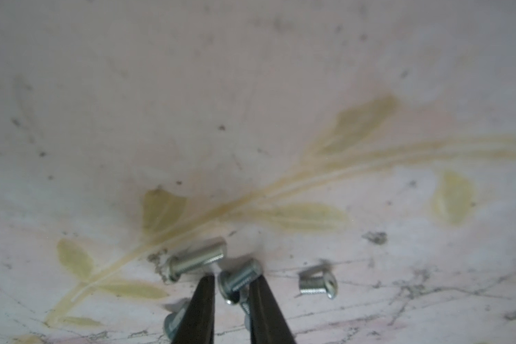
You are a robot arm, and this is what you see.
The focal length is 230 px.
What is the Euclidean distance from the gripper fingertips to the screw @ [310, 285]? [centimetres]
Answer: 3
